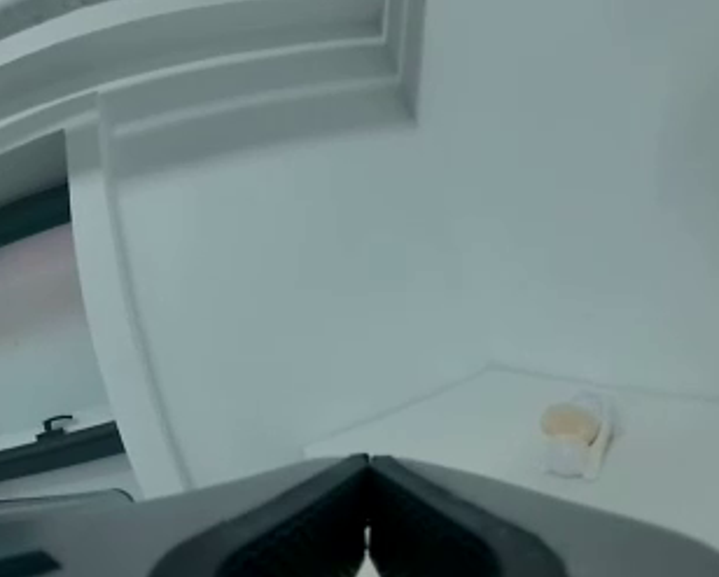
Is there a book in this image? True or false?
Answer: False
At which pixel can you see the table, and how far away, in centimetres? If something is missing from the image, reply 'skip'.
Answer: <673, 466>, 33 cm
